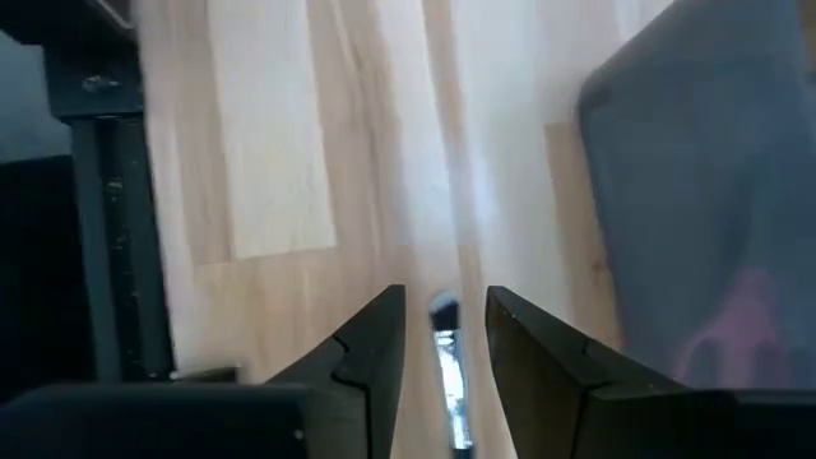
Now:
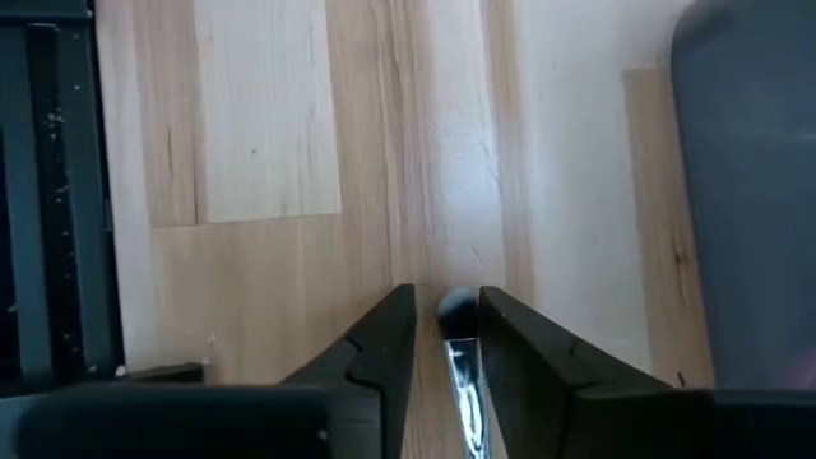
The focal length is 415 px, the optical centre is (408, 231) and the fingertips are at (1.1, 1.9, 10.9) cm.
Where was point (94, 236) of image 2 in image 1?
[150, 275]
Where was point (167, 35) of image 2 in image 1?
[198, 118]
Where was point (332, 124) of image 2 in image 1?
[325, 179]
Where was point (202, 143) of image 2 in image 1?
[229, 198]
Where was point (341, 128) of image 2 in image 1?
[332, 182]
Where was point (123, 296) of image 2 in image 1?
[173, 319]
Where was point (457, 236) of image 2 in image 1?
[423, 259]
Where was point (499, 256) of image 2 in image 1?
[456, 274]
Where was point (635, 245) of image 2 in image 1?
[561, 258]
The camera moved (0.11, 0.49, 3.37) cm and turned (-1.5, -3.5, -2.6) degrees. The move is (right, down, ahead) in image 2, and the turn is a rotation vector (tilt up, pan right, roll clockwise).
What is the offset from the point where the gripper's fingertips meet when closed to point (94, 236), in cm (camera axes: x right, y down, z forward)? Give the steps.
Same point in image 1: (150, 275)
Lens distortion: small
Without the rotation = (150, 275) rotated by (1.5, 3.5, 2.6) degrees = (183, 252)
Disparity in x = 183 - 94 = 89 px
Pixels from centre = 183 - 408 = -225 px
Depth = (focal length * move right - pixels from centre * move ahead) / disparity = (415 * 0.11 - (-225) * 3.37) / 89 = (45.65 - (-758.25)) / 89 = 803.9 / 89 = 9.0 cm
Right of the camera = (x - centre x) * depth / focal length = (94 - 408) * 9.0 / 415 = -6.8 cm
Down from the camera = (y - centre y) * depth / focal length = (236 - 231) * 9.0 / 415 = 0.1 cm
From the fingertips = (right, down, depth) - fingertips = (-6.8, 0.1, 9.0) - (1.1, 1.9, 10.9) = (-7.9, -1.8, -1.9) cm
Between the fingers? no
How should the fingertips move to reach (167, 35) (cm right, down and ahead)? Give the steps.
Same point in image 1: (198, 118)
Lens distortion: small
Without the rotation = (198, 118) rotated by (1.5, 3.5, 2.6) degrees = (233, 101)
Disparity in x = 233 - 167 = 66 px
Pixels from centre = 233 - 408 = -175 px
Depth = (focal length * move right - pixels from centre * move ahead) / disparity = (415 * 0.11 - (-175) * 3.37) / 66 = (45.65 - (-589.75)) / 66 = 635.4 / 66 = 9.6 cm
Right of the camera = (x - centre x) * depth / focal length = (167 - 408) * 9.6 / 415 = -5.6 cm
Down from the camera = (y - centre y) * depth / focal length = (35 - 231) * 9.6 / 415 = -4.5 cm
From the fingertips = (right, down, depth) - fingertips = (-5.6, -4.5, 9.6) - (1.1, 1.9, 10.9) = (-6.7, -6.4, -1.3) cm
Between the fingers? no
